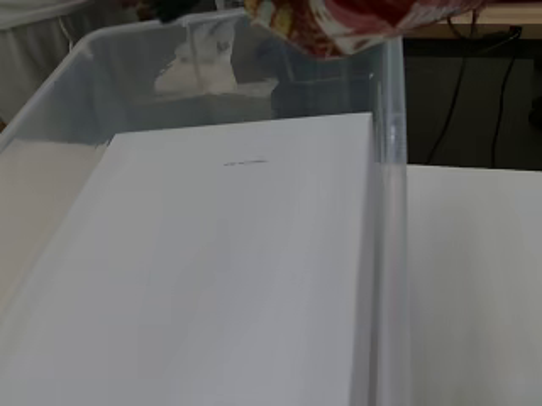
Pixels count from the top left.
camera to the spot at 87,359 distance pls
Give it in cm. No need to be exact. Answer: 29 cm
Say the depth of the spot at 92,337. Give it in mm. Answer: 296 mm
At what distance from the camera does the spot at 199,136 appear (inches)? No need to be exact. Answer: 17 in
